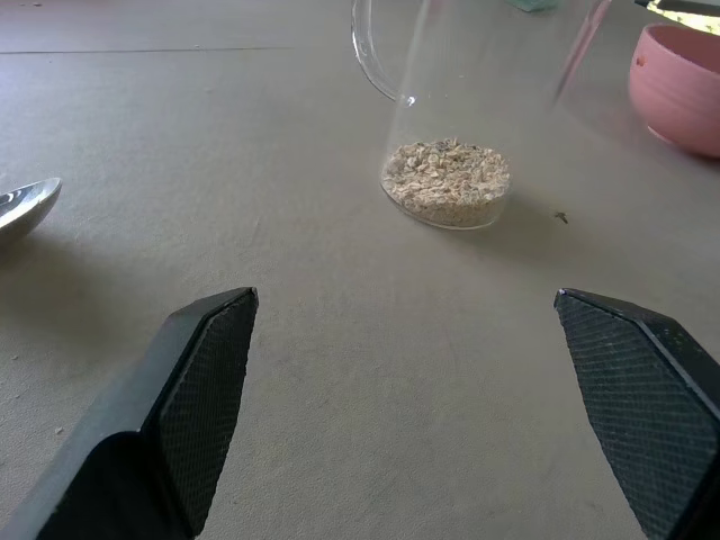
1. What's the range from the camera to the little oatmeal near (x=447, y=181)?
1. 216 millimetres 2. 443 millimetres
1
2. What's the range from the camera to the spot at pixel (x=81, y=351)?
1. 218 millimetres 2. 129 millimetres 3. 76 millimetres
2
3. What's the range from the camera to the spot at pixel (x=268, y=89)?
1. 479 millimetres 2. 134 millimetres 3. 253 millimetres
3
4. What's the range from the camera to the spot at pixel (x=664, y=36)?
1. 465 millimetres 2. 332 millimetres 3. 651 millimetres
2
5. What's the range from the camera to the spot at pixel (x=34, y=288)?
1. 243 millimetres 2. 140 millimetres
2
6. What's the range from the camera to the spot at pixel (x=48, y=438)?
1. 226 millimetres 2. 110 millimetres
2
